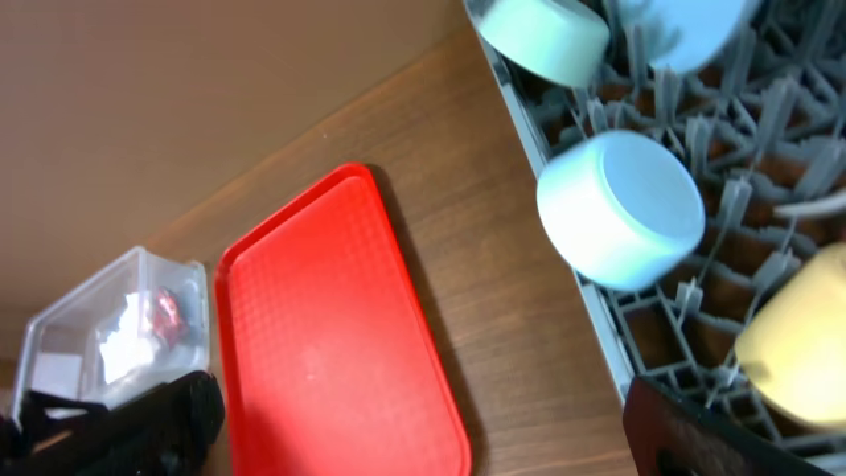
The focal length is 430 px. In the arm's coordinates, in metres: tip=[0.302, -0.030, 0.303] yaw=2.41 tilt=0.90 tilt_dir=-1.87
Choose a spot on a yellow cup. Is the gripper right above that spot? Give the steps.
Yellow cup: at (791, 344)
Going straight down, the gripper lands at: (596, 397)
Offset right in the picture ≈ 0.116 m
Offset up in the picture ≈ 0.028 m
Picture right, in the arm's axes = (cos(yaw), sin(yaw)) = (cos(2.41), sin(2.41)) = (-0.744, 0.668)
Picture up, in the arm's axes = (-sin(yaw), cos(yaw)) = (-0.668, -0.744)
Move = offset right × picture right + offset up × picture up = 0.116 × (-0.744, 0.668) + 0.028 × (-0.668, -0.744) = (-0.105, 0.057) m
Target = tip + move = (0.302, -0.030) + (-0.105, 0.057) = (0.197, 0.027) m
Distance to move = √((-0.105)² + 0.057²) = 0.119 m
Lined up (within 0.02 m)? 0.119 ≥ 0.02, so no
